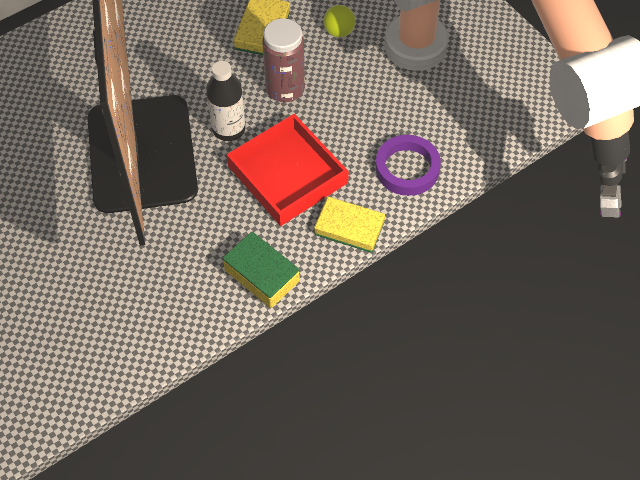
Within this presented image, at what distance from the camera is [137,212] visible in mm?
1530

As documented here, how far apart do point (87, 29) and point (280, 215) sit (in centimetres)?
54.8

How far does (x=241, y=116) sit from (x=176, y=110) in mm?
128

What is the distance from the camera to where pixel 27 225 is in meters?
1.777

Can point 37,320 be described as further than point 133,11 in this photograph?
No

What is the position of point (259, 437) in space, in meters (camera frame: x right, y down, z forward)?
(-0.138, 0.450, 2.522)

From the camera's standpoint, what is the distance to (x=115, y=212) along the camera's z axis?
5.862ft

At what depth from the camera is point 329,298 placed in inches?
106.50

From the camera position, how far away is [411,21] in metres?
1.865

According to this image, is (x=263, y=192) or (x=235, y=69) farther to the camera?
(x=235, y=69)

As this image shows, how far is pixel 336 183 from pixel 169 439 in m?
0.982

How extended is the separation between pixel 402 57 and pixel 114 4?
526 millimetres

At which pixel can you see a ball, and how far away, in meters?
[339, 21], 1.933 meters

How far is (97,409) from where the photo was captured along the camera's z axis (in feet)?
5.299

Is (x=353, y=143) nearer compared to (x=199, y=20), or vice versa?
(x=353, y=143)

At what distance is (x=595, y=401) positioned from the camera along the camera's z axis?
8.415ft

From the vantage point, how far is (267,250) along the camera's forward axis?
5.600ft

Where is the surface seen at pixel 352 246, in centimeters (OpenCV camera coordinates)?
(5.1, 1.0, 175.2)

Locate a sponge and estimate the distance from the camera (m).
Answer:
(349, 224), 1.748 m
